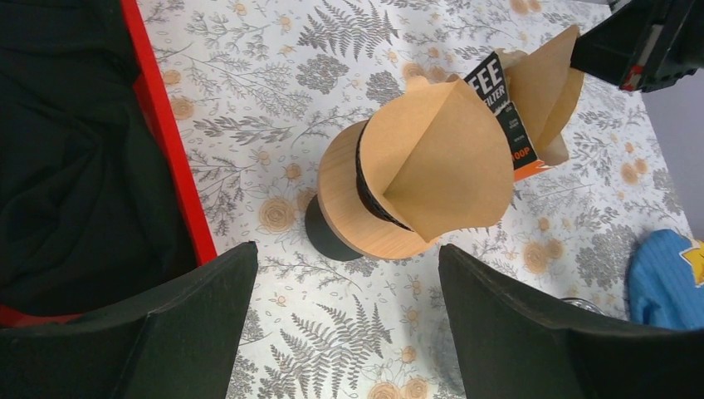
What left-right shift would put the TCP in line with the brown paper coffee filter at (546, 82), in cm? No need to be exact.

20 centimeters right

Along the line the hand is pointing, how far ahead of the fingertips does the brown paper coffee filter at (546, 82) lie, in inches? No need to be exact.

Around 10 inches

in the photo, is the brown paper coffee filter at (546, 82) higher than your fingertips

Yes

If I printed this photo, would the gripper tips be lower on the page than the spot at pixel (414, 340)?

No

